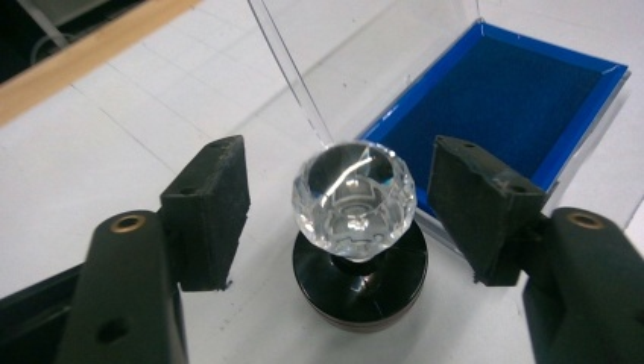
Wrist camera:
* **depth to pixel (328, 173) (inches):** 3.4
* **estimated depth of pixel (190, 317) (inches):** 5.7
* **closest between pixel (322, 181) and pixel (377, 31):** pixel (322, 181)
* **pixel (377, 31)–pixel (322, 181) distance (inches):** 7.6
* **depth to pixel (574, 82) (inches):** 6.8
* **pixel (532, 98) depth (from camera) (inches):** 6.7
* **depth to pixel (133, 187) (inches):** 7.5
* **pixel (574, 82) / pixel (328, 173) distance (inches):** 6.5
